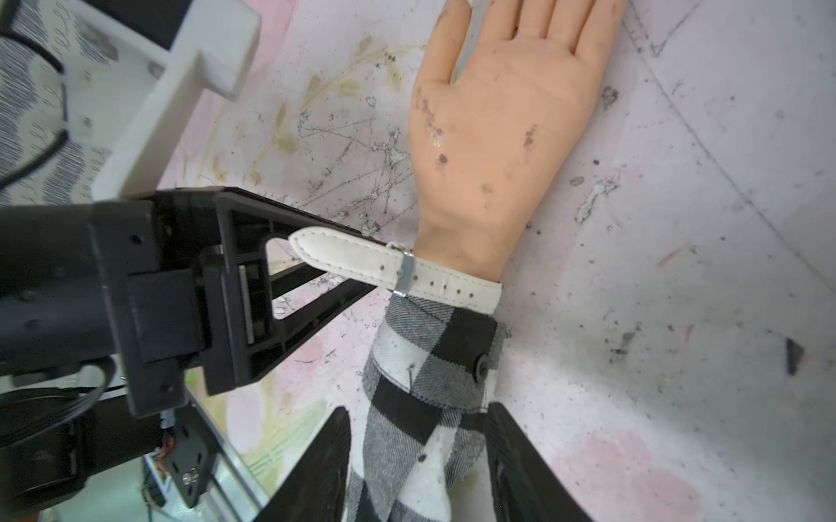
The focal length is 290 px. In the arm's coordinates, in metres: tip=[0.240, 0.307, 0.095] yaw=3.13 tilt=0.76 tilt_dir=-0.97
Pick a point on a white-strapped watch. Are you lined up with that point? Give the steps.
White-strapped watch: at (434, 281)
Spot straight below the gripper: (455, 393)
Offset right in the picture ≈ -0.003 m
Offset up in the picture ≈ 0.044 m
Picture right, in the arm's axes = (cos(yaw), sin(yaw)) = (cos(3.13), sin(3.13)) = (-1.000, 0.012)
Picture up, in the arm's axes = (-sin(yaw), cos(yaw)) = (-0.012, -1.000)
Move = offset right × picture right + offset up × picture up = -0.003 × (-1.000, 0.012) + 0.044 × (-0.012, -1.000) = (0.002, -0.044) m
Target = tip + move = (0.240, 0.307) + (0.002, -0.044) = (0.242, 0.263) m
Distance to move = √(0.002² + (-0.044)²) = 0.044 m
Lined up (within 0.02 m)? 0.044 ≥ 0.02, so no
